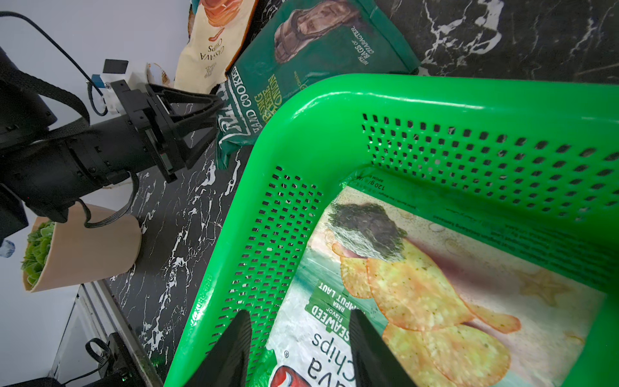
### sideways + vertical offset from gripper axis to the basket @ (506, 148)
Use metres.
Right 0.107 metres / up 0.058 metres

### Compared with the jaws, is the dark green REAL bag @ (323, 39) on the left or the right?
Right

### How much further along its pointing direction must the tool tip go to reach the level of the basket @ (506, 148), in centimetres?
Roughly 5.1 centimetres

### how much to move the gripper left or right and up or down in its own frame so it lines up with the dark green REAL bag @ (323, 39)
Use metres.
Right 0.025 metres / up 0.128 metres

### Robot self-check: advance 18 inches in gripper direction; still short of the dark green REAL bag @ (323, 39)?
No

